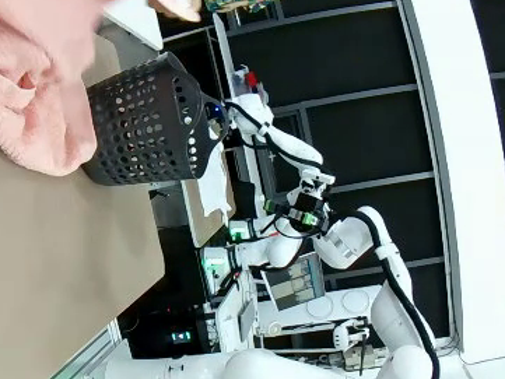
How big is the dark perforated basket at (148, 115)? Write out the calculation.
Actual span ~ 20.6 cm
Edges: (142, 65), (151, 181)
Span in pixels = sqrt((151 - 142)**2 + (181 - 65)**2) = 116 px
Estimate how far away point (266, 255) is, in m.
2.127
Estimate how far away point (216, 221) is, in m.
2.411
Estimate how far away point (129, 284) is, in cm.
102.4
